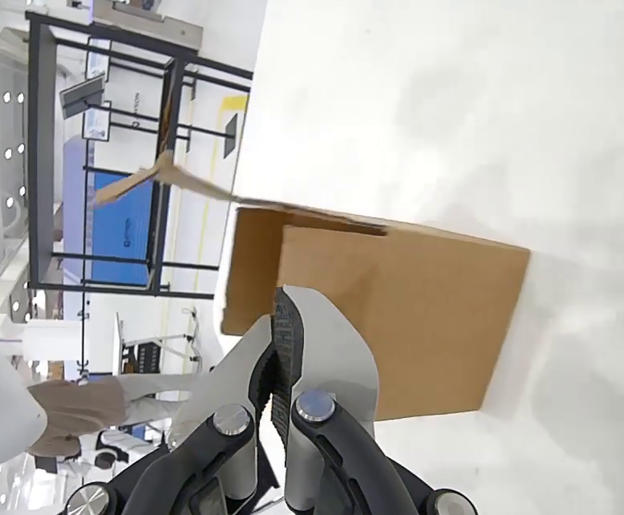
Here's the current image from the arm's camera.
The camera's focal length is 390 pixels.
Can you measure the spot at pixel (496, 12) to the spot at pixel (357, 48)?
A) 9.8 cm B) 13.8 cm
B
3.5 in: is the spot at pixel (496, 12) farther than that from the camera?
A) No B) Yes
B
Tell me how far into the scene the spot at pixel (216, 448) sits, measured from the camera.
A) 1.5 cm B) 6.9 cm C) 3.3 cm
B
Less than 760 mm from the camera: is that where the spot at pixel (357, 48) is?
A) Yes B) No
A
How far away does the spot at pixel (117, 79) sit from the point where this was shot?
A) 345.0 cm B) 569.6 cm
A
